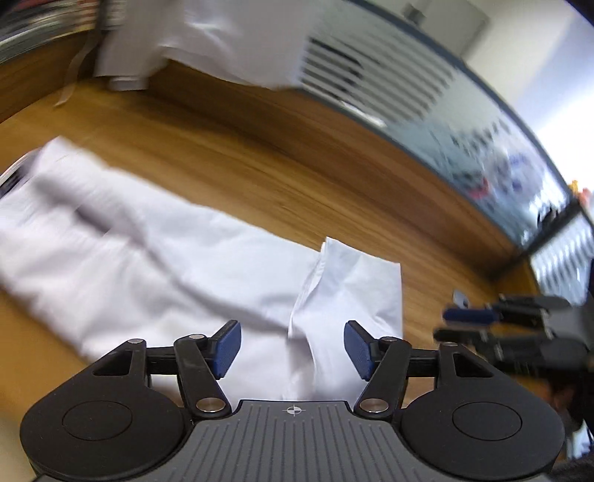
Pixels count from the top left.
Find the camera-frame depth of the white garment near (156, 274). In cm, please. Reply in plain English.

The white garment near (156, 274) has a depth from the camera of 25.0 centimetres.

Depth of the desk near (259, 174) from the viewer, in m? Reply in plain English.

From the lens, the desk near (259, 174) is about 0.462 metres away.

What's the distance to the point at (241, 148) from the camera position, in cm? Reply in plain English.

The point at (241, 148) sits 48.6 centimetres from the camera.

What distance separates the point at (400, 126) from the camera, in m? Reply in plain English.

The depth of the point at (400, 126) is 0.450 metres.

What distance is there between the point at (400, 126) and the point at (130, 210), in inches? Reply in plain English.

The straight-line distance between the point at (400, 126) and the point at (130, 210) is 18.0 inches.

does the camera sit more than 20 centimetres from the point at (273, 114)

Yes

